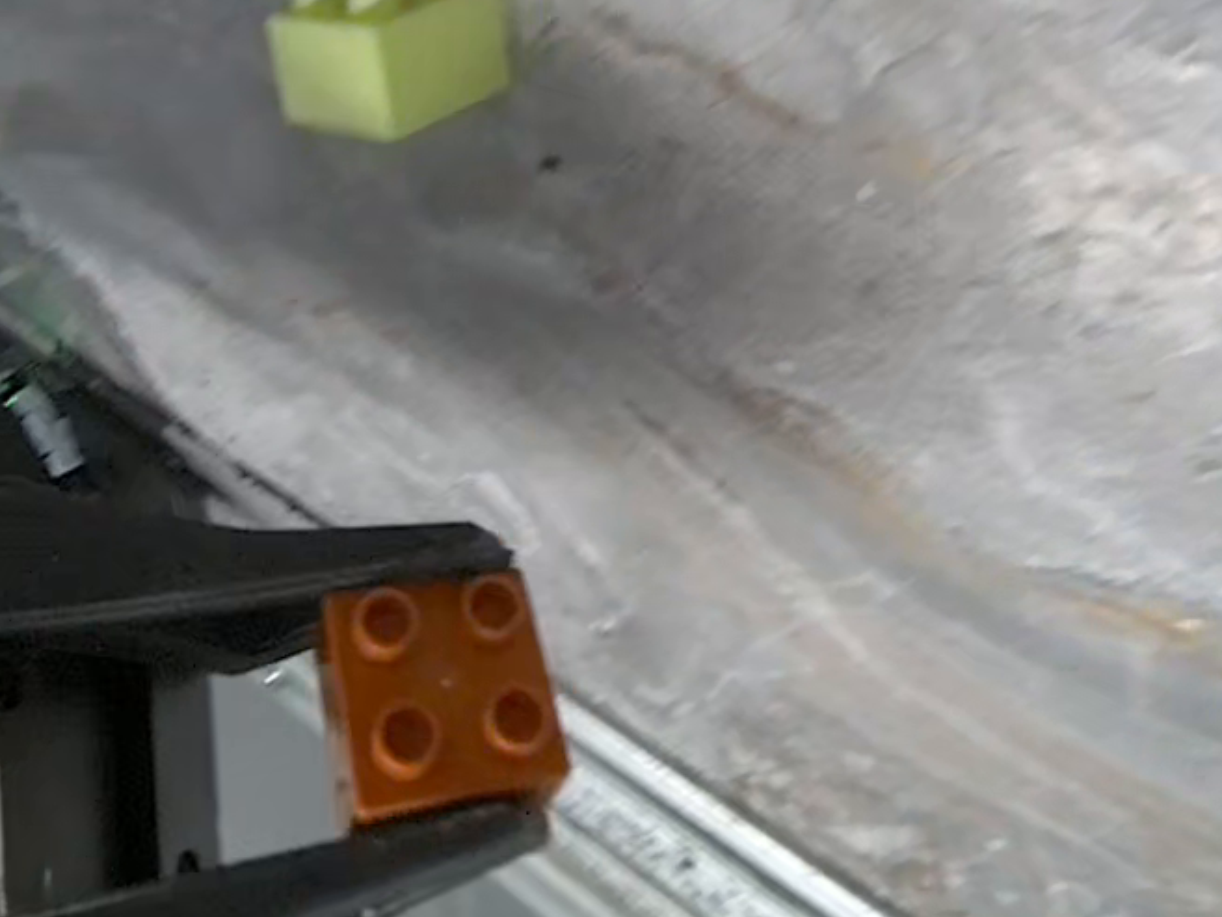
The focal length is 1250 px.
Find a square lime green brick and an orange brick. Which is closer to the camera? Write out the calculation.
Square lime green brick: pixel (385, 49), depth ≈ 21.8 cm
Orange brick: pixel (436, 677), depth ≈ 17.7 cm
Comparison: 17.7 < 21.8
Closer to the camera: orange brick
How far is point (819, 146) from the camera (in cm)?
19.4
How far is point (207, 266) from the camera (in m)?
0.353
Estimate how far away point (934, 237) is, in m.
0.187
